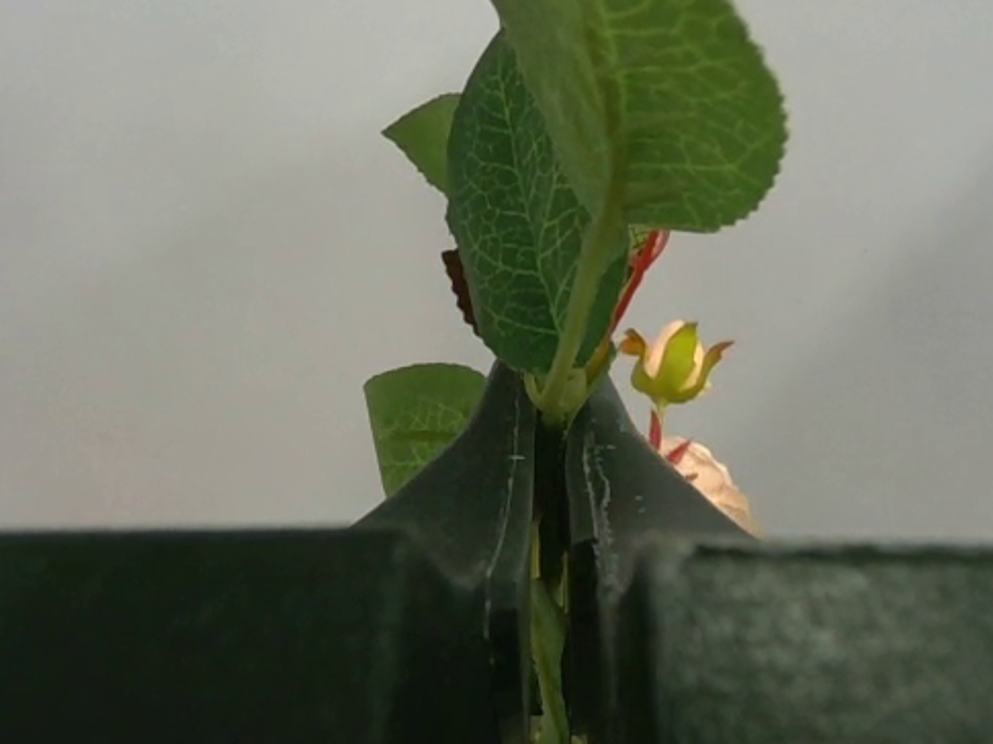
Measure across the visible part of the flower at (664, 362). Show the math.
True size ~ 3.0 cm
Edges: (647, 394), (687, 322)
Size in pixels = sqrt((687 - 647)**2 + (394 - 322)**2) = 82 px
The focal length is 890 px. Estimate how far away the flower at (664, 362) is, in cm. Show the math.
Distance from the camera = focal length * true size / size in pixels = 890 * 3.0 / 82 = 32.6 cm
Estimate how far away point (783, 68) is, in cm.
56.9
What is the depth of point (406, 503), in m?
0.087
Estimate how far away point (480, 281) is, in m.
0.114
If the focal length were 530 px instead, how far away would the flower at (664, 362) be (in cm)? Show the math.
Distance from the camera = focal length * true size / size in pixels = 530 * 3.0 / 82 = 19.4 cm
